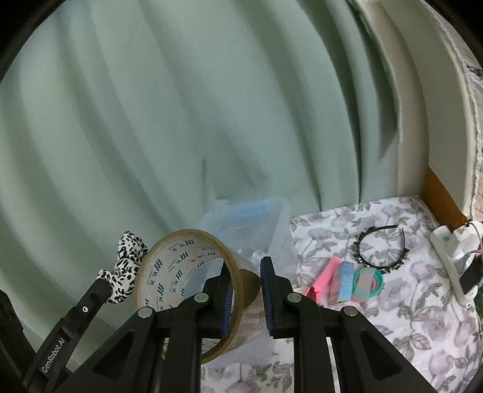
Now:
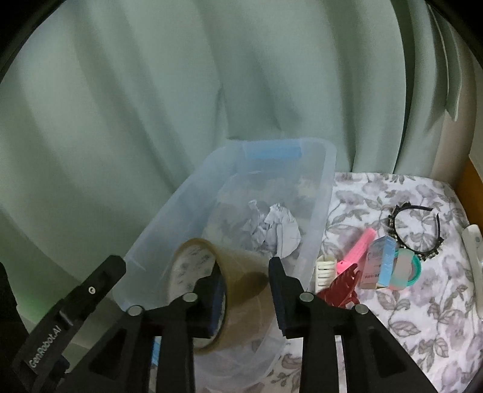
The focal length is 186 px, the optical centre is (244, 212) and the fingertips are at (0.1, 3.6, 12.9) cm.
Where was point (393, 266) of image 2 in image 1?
[354, 283]
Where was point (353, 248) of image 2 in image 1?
[321, 275]
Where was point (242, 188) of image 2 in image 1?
[230, 240]
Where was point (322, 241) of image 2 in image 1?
[298, 274]
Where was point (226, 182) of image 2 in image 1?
[218, 236]
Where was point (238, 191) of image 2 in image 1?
[228, 243]
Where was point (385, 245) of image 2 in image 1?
[343, 269]
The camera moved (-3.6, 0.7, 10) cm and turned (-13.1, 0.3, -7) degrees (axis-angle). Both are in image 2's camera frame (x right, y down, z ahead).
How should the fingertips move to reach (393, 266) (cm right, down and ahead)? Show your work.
Same point in image 1: (354, 283)
Lens distortion: too large to triangulate
Depth ≈ 20.5 cm
Right of the camera ≈ 22.5 cm
Down from the camera ≈ 8.2 cm
Offset = (right, down, depth) - fingertips = (22.5, 8.2, 20.5) - (0.1, 3.6, 12.9) = (22.4, 4.6, 7.6) cm
Between the fingers? no
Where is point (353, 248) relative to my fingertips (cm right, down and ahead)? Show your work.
Same point in image 1: (321, 275)
Lens distortion: too large to triangulate
Depth ≈ 26.0 cm
Right of the camera ≈ 17.7 cm
Down from the camera ≈ 5.9 cm
Offset = (right, down, depth) - fingertips = (17.7, 5.9, 26.0) - (0.1, 3.6, 12.9) = (17.6, 2.3, 13.1) cm
Between the fingers? no
